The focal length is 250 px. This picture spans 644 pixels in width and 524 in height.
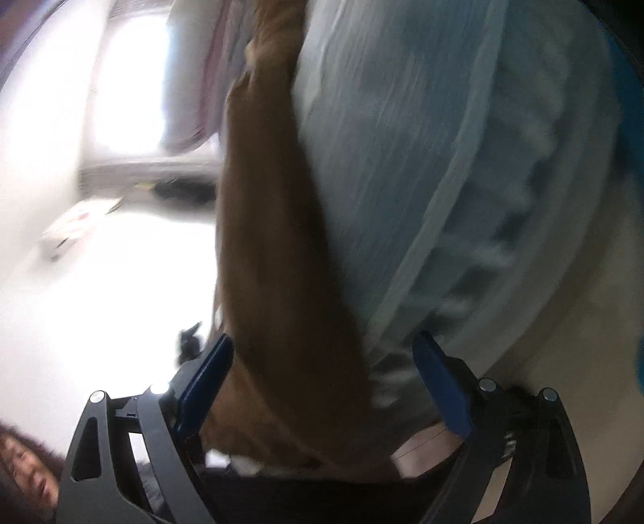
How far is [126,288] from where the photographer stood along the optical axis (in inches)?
54.60

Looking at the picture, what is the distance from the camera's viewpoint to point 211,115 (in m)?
0.791

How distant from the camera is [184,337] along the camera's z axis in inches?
27.14

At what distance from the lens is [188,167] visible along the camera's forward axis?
2.444m

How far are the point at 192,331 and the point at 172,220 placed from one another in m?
2.199

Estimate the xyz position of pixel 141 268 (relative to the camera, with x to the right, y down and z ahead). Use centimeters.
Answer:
(-144.5, 1.3, 161.8)

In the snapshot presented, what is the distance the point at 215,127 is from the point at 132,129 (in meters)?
2.272

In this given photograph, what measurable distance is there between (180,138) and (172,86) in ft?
0.768

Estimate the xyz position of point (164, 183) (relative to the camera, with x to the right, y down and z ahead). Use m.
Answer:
(-1.849, -0.988, 2.387)

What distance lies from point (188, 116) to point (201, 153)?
6.650ft

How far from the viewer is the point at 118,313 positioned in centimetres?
119.1

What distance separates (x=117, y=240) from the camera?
1.728 m

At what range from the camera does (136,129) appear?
6.297 feet

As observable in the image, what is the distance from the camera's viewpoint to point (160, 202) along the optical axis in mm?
2502

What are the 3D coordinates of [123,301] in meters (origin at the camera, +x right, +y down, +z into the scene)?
(-1.350, 0.235, 1.289)

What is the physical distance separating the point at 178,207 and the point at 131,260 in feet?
3.932

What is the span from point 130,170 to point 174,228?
3.602ft

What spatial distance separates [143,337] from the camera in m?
1.161
